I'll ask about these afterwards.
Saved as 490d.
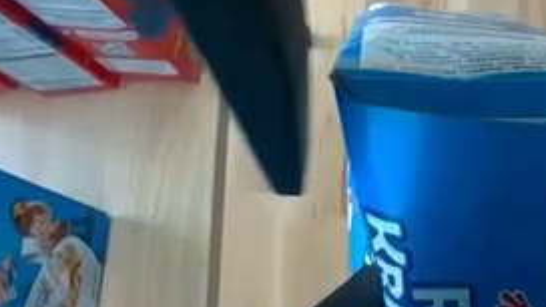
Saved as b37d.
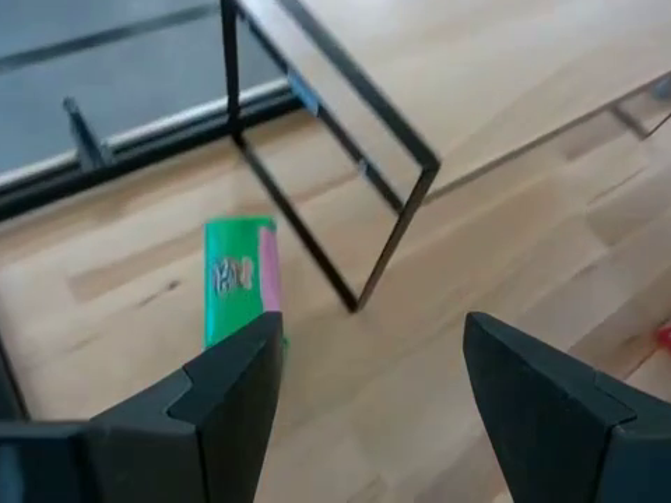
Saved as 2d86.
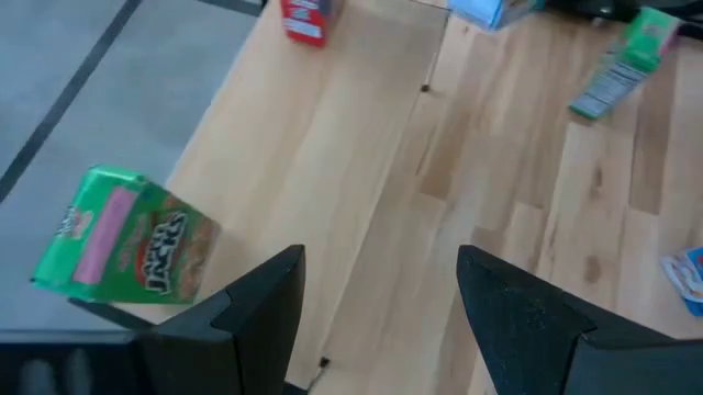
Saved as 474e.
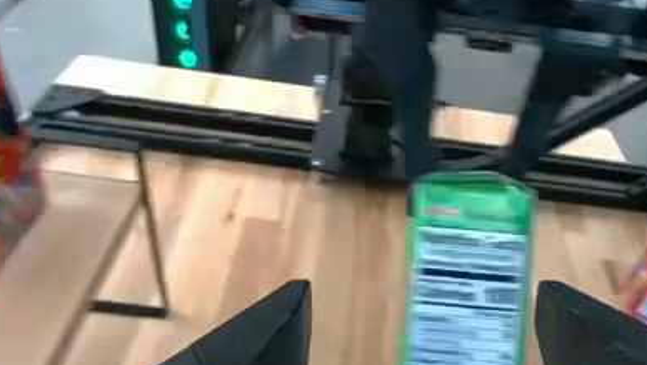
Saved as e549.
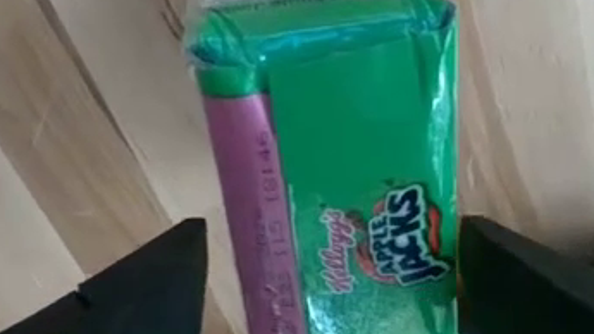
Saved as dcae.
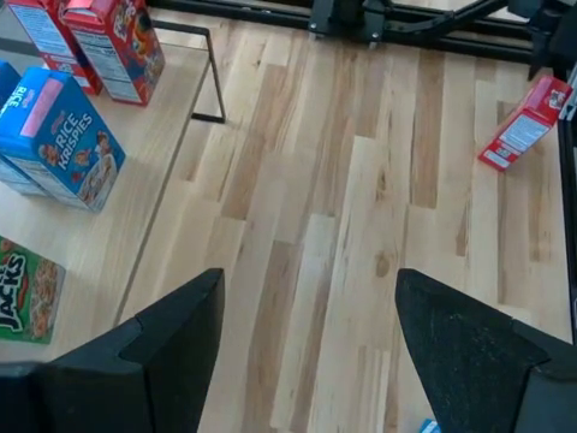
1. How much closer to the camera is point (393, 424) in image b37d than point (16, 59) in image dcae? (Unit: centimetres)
143.3
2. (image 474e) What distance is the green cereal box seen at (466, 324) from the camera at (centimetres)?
17.1
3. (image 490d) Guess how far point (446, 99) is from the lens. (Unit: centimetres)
7.2
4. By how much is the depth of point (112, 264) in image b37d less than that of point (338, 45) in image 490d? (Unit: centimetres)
14.1
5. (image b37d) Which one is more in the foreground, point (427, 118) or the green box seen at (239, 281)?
green box seen at (239, 281)
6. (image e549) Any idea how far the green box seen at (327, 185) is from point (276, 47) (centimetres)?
2.3
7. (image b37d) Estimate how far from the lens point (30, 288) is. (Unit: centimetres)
33.1
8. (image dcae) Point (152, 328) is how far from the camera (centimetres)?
6.8
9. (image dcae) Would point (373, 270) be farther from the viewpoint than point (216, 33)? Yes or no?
No
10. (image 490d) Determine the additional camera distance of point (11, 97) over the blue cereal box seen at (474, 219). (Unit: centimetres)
30.1
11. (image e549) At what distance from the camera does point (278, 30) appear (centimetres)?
8.3
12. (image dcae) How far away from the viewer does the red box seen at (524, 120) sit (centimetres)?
50.0
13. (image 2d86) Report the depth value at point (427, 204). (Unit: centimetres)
47.5
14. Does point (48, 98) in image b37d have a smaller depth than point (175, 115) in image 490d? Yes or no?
No
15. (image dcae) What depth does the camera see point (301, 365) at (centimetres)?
48.6
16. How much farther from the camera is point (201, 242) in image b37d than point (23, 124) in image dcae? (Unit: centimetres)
7.6
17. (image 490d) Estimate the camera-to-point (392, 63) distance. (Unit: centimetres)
8.0
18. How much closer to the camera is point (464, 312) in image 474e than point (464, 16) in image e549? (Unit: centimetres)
3.4
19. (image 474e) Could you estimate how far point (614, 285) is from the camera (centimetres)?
53.4
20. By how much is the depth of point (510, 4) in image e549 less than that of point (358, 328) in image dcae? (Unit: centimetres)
29.9
